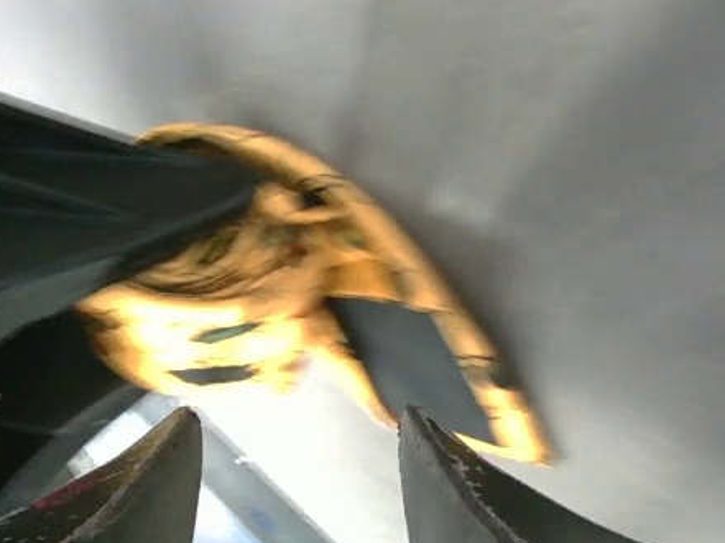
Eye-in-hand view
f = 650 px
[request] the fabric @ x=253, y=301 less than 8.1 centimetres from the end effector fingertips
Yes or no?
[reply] yes
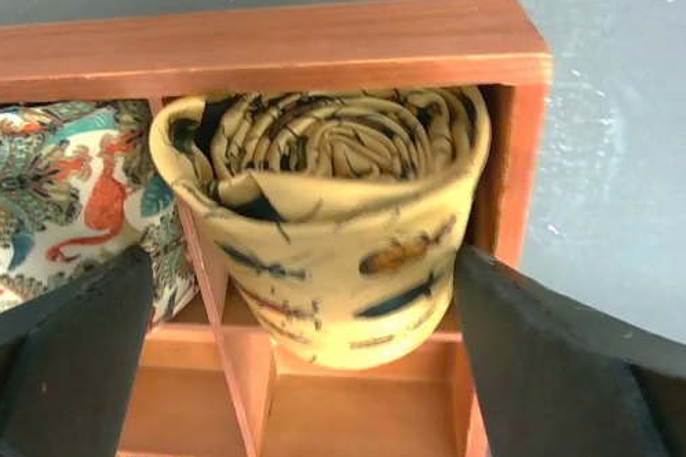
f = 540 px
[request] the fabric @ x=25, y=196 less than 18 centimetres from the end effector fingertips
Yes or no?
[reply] yes
